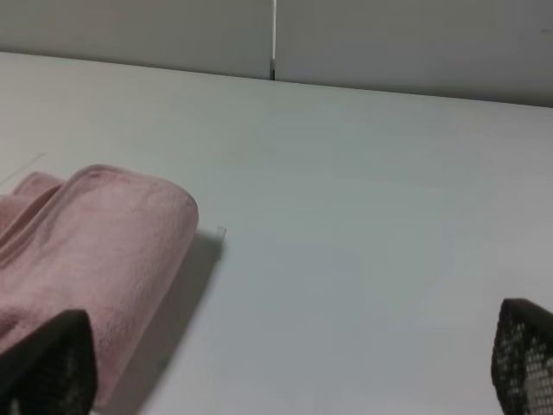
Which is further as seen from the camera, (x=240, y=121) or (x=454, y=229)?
(x=240, y=121)

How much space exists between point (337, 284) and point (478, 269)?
0.421 ft

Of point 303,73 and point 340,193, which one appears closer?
point 340,193

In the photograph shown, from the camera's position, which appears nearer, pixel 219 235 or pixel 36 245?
pixel 36 245

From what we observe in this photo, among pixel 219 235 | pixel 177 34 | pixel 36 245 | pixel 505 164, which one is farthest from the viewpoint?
pixel 177 34

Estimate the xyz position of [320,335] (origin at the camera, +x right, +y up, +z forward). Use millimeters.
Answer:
(34, -100, 420)

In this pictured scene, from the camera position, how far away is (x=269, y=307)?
43.6 centimetres

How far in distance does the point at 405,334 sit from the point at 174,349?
183 millimetres

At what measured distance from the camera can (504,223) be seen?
1.675 ft

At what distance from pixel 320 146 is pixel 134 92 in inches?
9.31

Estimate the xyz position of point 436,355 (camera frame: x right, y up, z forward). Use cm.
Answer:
(12.3, -11.3, 41.1)

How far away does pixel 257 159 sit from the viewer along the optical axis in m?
0.560

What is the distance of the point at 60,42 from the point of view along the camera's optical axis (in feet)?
2.216

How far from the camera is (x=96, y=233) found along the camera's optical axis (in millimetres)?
408

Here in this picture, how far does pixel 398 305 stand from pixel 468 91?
0.333m

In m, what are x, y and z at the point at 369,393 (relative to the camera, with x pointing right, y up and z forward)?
(0.067, -0.135, 0.388)

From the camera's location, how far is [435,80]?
644 millimetres

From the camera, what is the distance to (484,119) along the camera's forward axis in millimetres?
624

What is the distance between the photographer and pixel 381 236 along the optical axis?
493 mm

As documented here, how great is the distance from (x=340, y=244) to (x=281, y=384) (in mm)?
146

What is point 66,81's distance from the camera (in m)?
0.648

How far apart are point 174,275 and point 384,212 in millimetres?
214

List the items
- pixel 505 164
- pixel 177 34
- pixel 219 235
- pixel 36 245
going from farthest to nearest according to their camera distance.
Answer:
1. pixel 177 34
2. pixel 505 164
3. pixel 219 235
4. pixel 36 245
